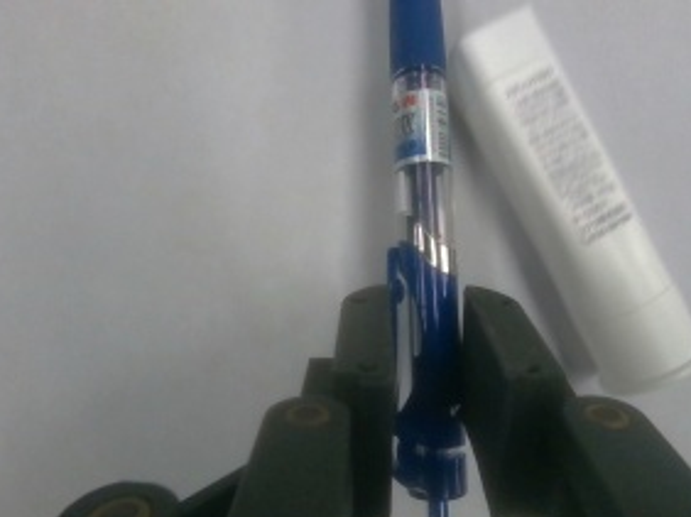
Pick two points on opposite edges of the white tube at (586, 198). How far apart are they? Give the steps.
Real span: about 2.3 cm
Endpoints: (526, 231), (621, 180)
Span in pixels = sqrt((621 - 526)^2 + (231 - 180)^2) = 108 px
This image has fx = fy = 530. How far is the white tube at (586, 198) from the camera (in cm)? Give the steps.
Depth = focal length * real span / span in pixels = 530 * 2.3 / 108 = 11.3 cm
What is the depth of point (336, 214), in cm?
13.0
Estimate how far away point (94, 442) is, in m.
0.12
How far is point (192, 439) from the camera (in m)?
0.13
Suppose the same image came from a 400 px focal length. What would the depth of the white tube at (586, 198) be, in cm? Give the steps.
Depth = focal length * real span / span in pixels = 400 * 2.3 / 108 = 8.5 cm
